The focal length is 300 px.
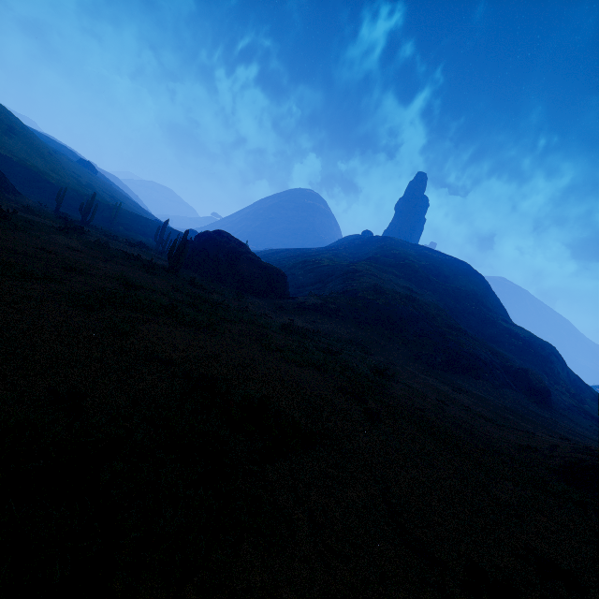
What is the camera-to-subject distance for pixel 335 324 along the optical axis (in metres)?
25.0

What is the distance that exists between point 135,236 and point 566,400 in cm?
7458

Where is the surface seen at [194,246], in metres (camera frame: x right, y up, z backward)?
(-10.21, 5.13, -29.05)

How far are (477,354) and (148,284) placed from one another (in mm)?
31183

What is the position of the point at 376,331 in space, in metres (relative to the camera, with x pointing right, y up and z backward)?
(6.90, -2.88, -26.75)

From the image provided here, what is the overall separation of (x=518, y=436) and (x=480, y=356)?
22.9 m

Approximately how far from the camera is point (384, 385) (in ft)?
36.4

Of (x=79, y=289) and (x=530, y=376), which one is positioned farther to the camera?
(x=530, y=376)

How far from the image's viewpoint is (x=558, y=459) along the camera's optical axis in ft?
27.0

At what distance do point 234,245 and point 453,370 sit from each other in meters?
23.2

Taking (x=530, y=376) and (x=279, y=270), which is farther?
(x=530, y=376)

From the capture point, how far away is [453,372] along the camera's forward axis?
26.4 metres

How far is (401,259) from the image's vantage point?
206 feet

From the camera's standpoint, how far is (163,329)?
727cm

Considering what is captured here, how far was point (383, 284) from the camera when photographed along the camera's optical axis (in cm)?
4150

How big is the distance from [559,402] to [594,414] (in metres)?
9.52

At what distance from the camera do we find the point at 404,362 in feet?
68.7

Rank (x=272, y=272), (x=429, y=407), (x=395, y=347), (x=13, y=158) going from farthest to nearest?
1. (x=13, y=158)
2. (x=272, y=272)
3. (x=395, y=347)
4. (x=429, y=407)

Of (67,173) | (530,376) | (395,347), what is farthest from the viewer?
(67,173)

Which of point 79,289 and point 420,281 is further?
point 420,281

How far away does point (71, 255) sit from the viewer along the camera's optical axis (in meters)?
11.9

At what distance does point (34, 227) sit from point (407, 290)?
44.1 m

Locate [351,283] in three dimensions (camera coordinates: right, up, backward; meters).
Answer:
(6.79, 2.14, -39.16)
